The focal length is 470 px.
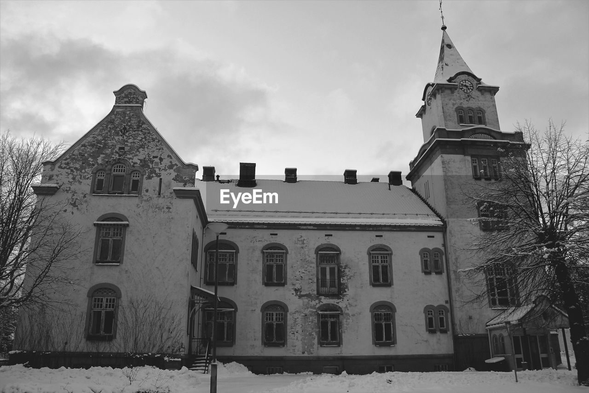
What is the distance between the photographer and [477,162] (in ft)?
110

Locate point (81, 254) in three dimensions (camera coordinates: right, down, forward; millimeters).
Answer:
(-11149, 3037, 24422)

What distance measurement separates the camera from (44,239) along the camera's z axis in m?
24.2

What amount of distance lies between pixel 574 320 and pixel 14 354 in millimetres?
26181

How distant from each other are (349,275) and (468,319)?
7.98m

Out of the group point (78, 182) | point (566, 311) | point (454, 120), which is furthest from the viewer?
point (454, 120)

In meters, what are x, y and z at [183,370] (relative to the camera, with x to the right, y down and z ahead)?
(-5.08, 7.96, 21.39)

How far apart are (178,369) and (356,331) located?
11706mm

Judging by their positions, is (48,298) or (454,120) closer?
(48,298)

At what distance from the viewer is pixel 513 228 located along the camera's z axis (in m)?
23.0

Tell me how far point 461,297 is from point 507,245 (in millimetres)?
5663

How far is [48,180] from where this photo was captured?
2545 cm

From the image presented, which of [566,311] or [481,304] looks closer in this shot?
[566,311]

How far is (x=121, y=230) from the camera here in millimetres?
25203

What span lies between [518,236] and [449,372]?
8.14 m

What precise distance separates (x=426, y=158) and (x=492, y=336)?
1362 cm

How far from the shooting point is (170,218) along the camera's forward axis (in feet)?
83.4

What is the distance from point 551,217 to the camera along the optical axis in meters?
21.6

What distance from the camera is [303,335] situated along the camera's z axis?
1148 inches

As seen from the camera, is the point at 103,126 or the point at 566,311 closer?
the point at 566,311

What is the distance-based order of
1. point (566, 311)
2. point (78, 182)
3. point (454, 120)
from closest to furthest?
1. point (566, 311)
2. point (78, 182)
3. point (454, 120)

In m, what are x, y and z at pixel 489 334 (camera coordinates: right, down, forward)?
(12.22, 8.61, 29.16)

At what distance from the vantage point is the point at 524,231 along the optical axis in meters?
21.7
